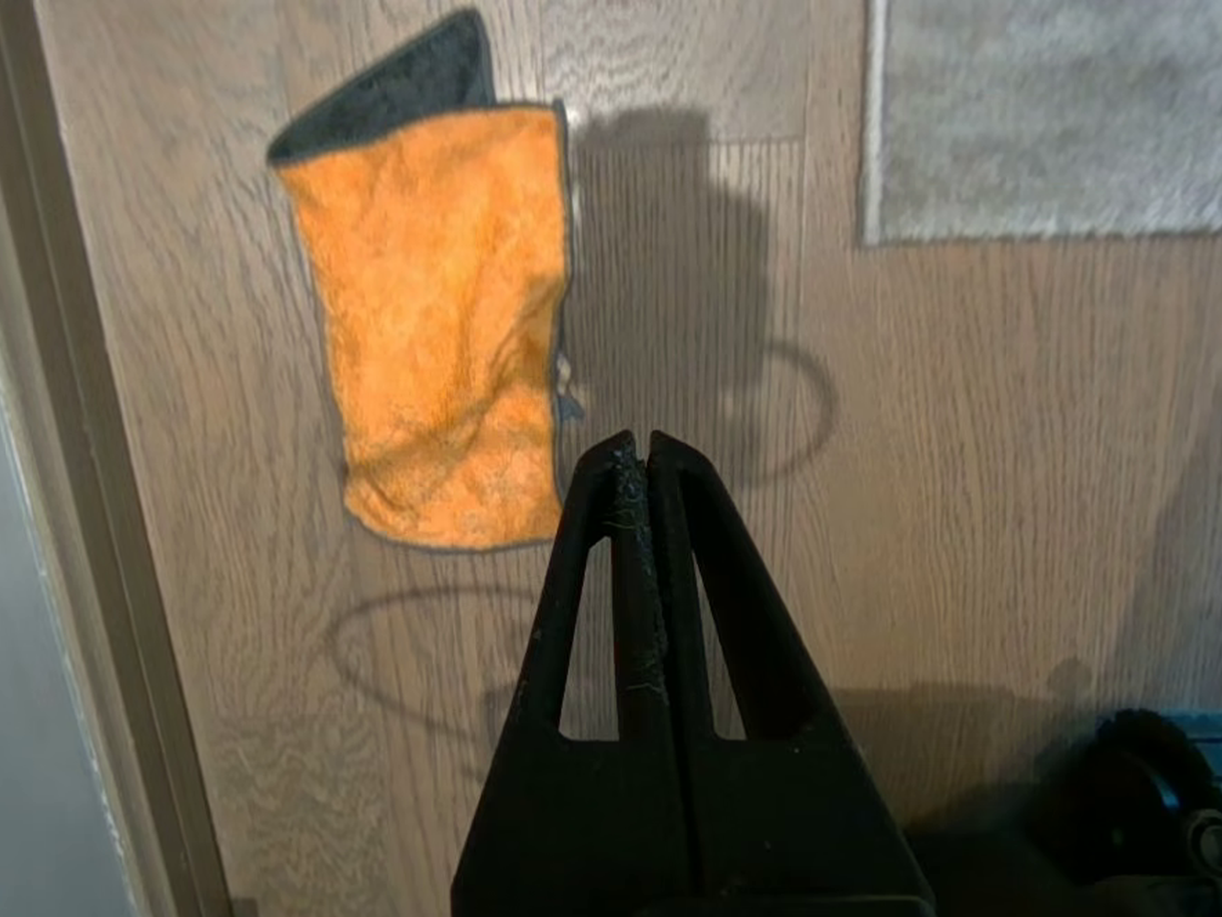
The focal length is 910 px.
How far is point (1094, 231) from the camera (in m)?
0.45
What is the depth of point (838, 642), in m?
0.54
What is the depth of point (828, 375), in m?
0.48
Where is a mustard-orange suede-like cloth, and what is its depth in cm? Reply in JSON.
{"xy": [431, 216], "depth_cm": 44.6}
